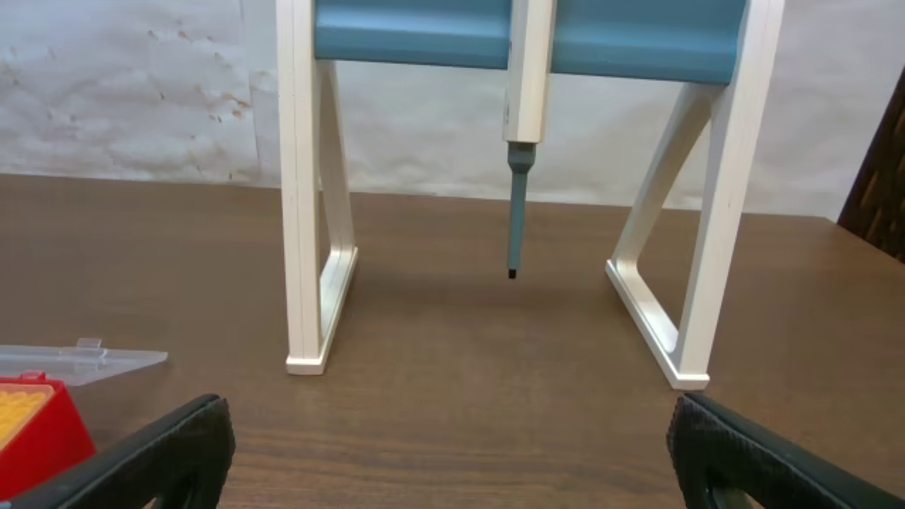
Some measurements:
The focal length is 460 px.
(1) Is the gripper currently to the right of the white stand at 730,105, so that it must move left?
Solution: no
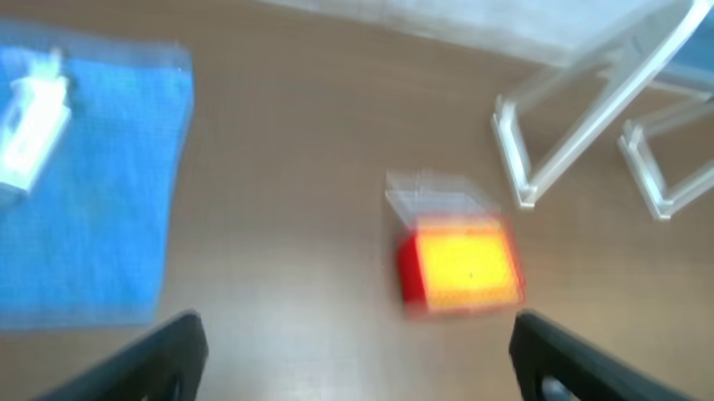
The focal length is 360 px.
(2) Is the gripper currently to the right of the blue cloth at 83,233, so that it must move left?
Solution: yes
